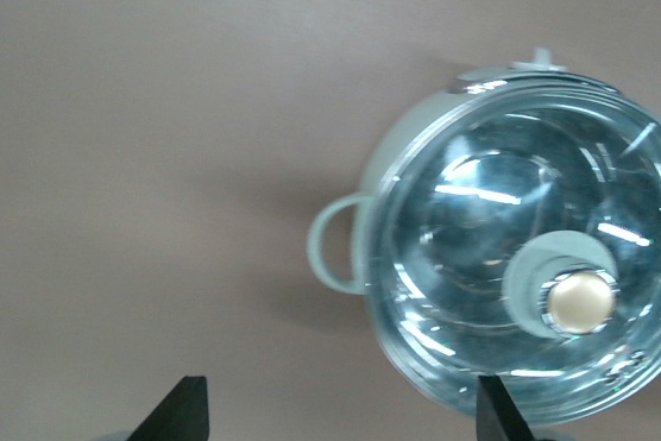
<question>which direction does the tan knob have to move sideways to be centered in the pic?</question>
<answer>Left.</answer>
<question>Does the tan knob have a width smaller than 87 mm? (Y/N)</question>
<answer>Y.</answer>
<question>Give the horizontal direction the lid has to move in to be centred in the image.</question>
<answer>Left.</answer>
<question>Considering only the image's vertical axis, to reach the tan knob, which way does the lid need to move?</question>
<answer>Down.</answer>
